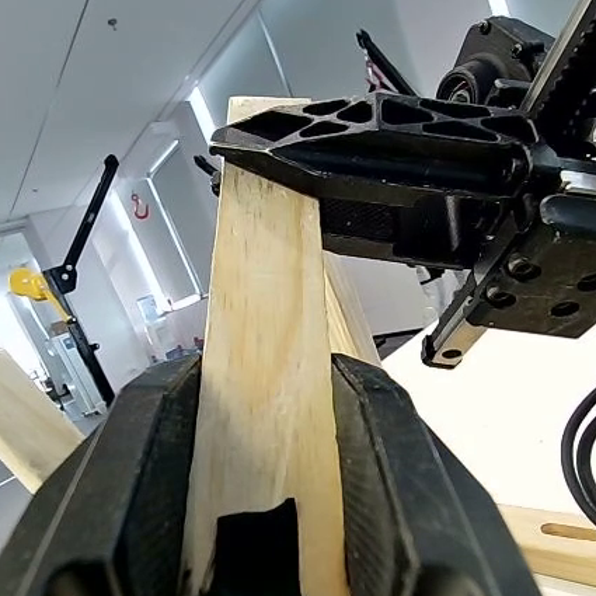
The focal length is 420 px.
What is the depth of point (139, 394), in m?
0.071
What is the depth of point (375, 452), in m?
0.061
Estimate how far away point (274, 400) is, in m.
0.082
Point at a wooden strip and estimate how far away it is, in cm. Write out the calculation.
Location: (264, 446)
Edge pixels: (199, 407), (330, 397)
Size in pixels = sqrt((330 - 199)^2 + (407 - 397)^2) = 131 px
Physical size ≈ 2.5 cm
Depth = focal length * physical size / size in pixels = 420 * 2.5 / 131 = 8.0 cm
